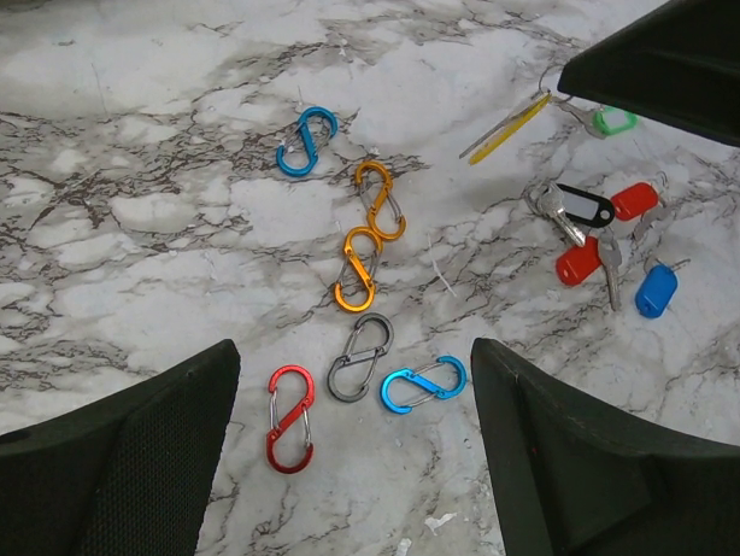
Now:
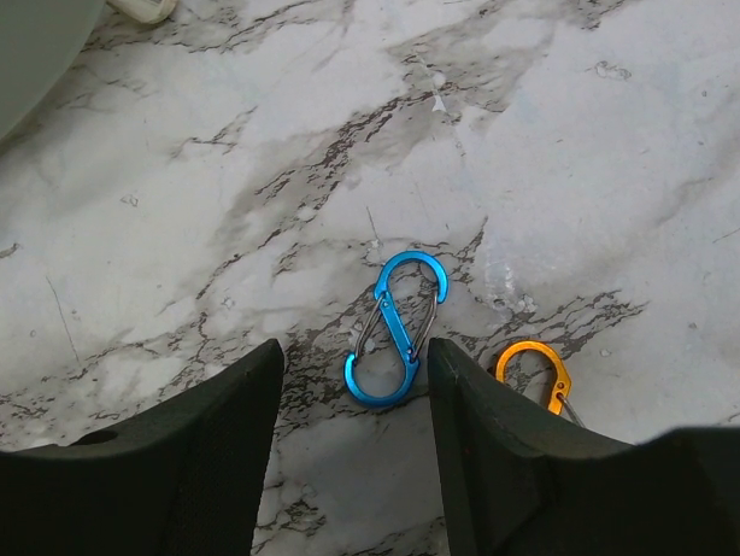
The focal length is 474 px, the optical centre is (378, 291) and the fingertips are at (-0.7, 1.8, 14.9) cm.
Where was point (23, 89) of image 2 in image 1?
out of view
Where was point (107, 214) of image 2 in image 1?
[141, 44]
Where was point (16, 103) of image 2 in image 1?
out of view
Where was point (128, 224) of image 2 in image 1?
[153, 53]
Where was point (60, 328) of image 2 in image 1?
[97, 93]
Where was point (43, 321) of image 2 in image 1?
[85, 86]
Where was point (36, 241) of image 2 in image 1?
[88, 43]
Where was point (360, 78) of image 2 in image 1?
[303, 28]
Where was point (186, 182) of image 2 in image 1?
[195, 44]
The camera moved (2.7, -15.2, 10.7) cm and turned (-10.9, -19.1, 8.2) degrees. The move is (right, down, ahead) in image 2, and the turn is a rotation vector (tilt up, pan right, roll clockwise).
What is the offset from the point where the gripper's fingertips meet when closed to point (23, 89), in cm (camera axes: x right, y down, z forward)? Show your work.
In image 1: out of view, so can't triangulate
Depth ≈ 14.0 cm
Right of the camera = (x - centre x) × depth / focal length = (23 - 378) × 14.0 / 474 = -10.5 cm
Down from the camera = (y - centre y) × depth / focal length = (89 - 291) × 14.0 / 474 = -6.0 cm
Offset = (right, down, depth) - fingertips = (-10.5, -6.0, 14.0) - (-0.7, 1.8, 14.9) = (-9.8, -7.8, -0.9) cm
Between the fingers? no
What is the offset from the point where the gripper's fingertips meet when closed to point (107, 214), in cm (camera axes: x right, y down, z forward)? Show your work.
In image 1: (141, 44)
Lens distortion: small
Corrected for the turn = (141, 44) rotated by (10.9, 19.1, -8.2) degrees = (263, -19)
Disparity in y = -19 - 214 = -233 px
Pixels from centre = -19 - 291 = -310 px
Depth = (focal length × move down - pixels from centre × move ahead) / disparity = (474 × (-15.2) - (-310) × 10.7) / (-233) = (-7204.8 - (-3317)) / (-233) = -3887.8 / (-233) = 16.7 cm
Right of the camera = (x - centre x) × depth / focal length = (107 - 378) × 16.7 / 474 = -9.5 cm
Down from the camera = (y - centre y) × depth / focal length = (214 - 291) × 16.7 / 474 = -2.7 cm
Offset = (right, down, depth) - fingertips = (-9.5, -2.7, 16.7) - (-0.7, 1.8, 14.9) = (-8.8, -4.5, 1.8) cm
Between the fingers? no
